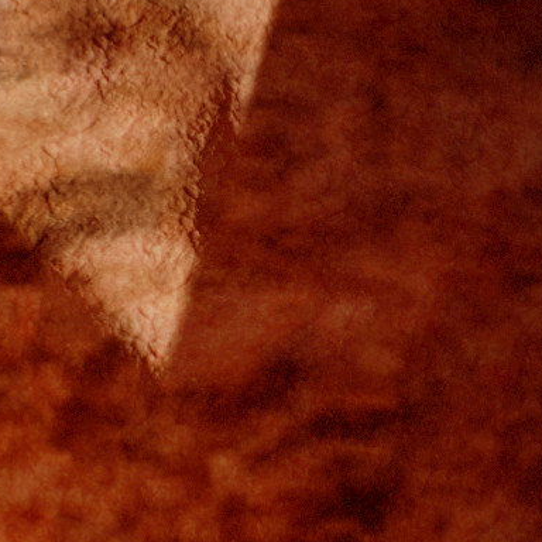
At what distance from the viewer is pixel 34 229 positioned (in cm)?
173

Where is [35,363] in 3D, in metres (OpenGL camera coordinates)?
(-0.82, -0.32, -1.77)

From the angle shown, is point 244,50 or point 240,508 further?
point 244,50

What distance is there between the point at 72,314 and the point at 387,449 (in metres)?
1.27

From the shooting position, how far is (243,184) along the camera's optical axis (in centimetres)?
182

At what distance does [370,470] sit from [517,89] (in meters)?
1.81

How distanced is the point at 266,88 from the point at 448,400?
1.49m

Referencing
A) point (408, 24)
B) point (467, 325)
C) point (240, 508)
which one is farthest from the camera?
point (408, 24)

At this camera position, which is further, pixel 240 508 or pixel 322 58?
pixel 322 58

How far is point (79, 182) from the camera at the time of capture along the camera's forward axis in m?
1.77

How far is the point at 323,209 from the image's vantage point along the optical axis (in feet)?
6.00

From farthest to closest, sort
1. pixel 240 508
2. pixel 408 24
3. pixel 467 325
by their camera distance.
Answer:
1. pixel 408 24
2. pixel 467 325
3. pixel 240 508

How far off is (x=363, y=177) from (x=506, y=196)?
66 centimetres

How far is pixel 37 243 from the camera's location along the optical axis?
5.66 feet

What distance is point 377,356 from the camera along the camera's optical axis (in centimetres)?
175

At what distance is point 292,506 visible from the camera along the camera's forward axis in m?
1.67

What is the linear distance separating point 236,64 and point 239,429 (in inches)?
57.0

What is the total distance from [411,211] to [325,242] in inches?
15.8

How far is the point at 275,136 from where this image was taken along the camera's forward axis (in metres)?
1.85

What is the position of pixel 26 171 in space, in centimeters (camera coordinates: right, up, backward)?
(-87, 37, -176)

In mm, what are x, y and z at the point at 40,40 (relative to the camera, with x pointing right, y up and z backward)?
(-867, 891, -1828)

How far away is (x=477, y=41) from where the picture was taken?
1988 millimetres

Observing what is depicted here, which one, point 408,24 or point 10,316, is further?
point 408,24
